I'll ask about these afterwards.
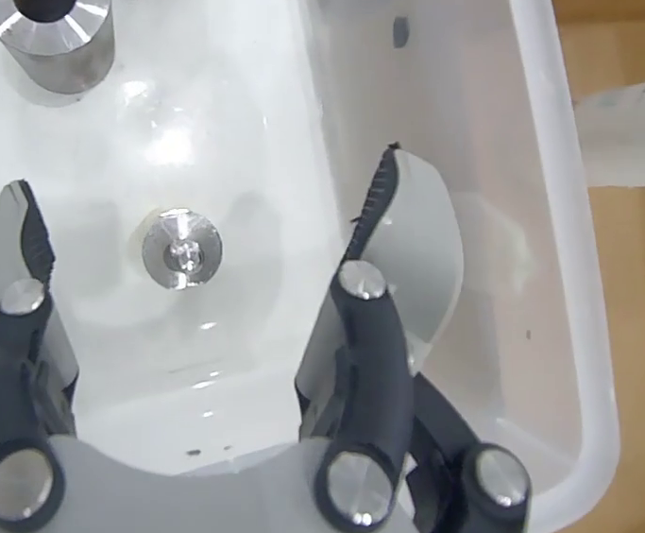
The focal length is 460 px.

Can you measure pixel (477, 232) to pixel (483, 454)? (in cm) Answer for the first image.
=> 7.5 centimeters.
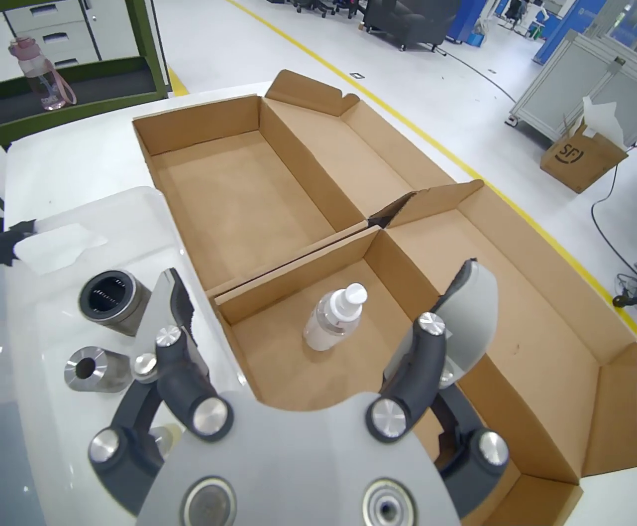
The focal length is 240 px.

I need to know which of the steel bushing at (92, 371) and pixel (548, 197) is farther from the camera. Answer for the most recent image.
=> Pixel (548, 197).
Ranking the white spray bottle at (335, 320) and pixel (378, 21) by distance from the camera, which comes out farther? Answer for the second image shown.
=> Pixel (378, 21).
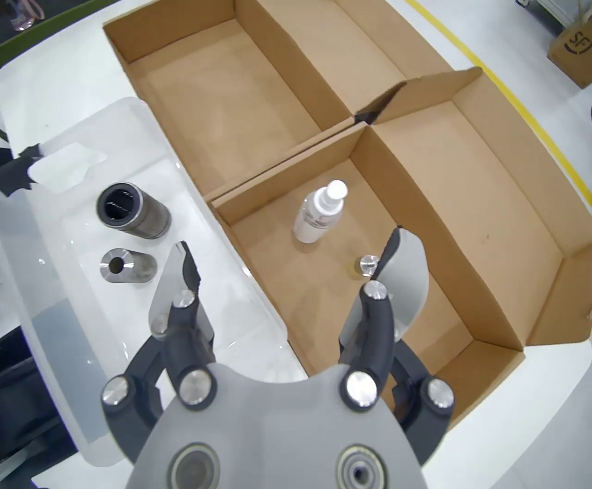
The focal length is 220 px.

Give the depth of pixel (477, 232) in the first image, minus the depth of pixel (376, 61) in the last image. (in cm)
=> -20.8 centimeters.
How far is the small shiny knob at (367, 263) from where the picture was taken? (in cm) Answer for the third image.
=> 24.4 centimeters.
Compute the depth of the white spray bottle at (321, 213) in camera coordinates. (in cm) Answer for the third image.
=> 19.0 centimeters.
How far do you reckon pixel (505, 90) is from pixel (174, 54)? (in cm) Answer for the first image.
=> 12.1 centimeters.
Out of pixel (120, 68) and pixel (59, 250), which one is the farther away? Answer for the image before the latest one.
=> Pixel (120, 68).
